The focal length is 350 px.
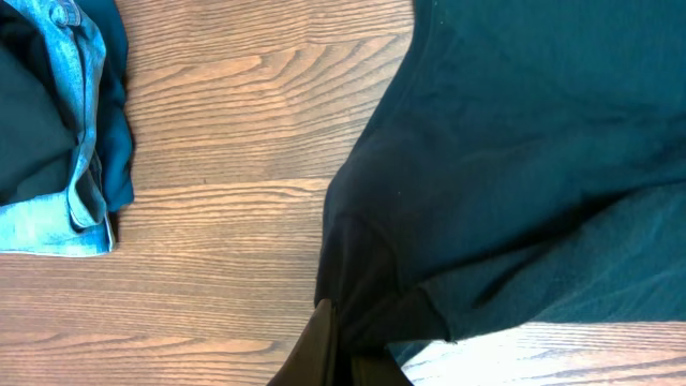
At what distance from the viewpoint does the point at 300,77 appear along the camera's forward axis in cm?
32.9

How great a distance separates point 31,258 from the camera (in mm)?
406

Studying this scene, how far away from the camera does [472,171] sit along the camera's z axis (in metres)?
0.275

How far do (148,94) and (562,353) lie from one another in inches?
18.32

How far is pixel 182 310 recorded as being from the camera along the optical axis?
1.210 feet

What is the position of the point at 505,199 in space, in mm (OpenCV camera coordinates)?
(124, 5, 267)

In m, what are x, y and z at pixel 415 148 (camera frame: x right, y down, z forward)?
(0.058, -0.037, 0.287)

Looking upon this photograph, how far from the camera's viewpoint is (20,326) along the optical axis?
415 millimetres

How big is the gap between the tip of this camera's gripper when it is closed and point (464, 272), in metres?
0.202

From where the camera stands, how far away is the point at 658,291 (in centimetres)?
26.1

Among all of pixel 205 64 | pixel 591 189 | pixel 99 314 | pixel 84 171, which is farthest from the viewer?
pixel 99 314

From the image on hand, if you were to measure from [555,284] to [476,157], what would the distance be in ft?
0.367

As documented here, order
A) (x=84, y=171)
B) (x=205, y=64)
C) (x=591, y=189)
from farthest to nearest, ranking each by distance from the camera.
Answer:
(x=205, y=64) > (x=84, y=171) > (x=591, y=189)

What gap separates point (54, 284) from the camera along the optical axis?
402 millimetres

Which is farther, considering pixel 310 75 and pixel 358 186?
pixel 310 75

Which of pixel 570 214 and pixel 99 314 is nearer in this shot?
pixel 570 214

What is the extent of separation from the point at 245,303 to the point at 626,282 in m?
0.329

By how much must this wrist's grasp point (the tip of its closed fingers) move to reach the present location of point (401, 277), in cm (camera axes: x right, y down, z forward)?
(4.7, 3.3, 18.5)

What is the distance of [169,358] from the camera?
1.233ft

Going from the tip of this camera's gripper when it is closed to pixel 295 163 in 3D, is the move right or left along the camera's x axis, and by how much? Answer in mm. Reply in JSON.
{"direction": "left", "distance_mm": 46}

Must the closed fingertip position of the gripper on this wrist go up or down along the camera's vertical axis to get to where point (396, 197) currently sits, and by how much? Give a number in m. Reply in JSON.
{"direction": "up", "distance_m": 0.030}

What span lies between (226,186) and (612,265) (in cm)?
33.6

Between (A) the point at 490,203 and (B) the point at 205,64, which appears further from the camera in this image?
(B) the point at 205,64

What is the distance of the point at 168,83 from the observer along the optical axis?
358 mm

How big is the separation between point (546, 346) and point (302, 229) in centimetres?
23.9

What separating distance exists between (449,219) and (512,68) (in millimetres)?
134

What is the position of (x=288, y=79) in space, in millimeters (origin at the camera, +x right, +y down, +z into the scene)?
(-53, -108, 331)
